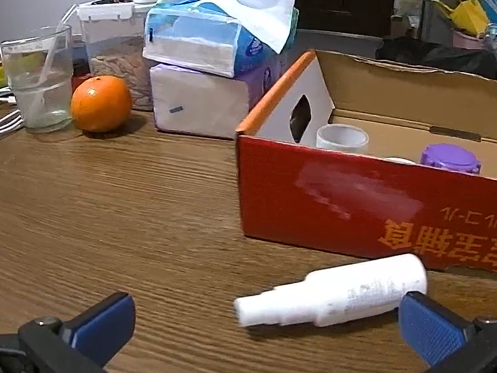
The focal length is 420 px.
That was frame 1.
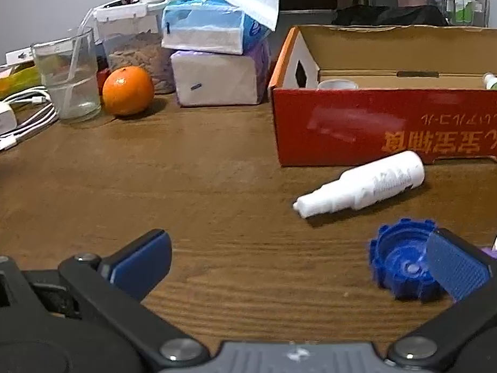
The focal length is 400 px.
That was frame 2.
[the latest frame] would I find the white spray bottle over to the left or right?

right

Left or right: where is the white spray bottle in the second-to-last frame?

right

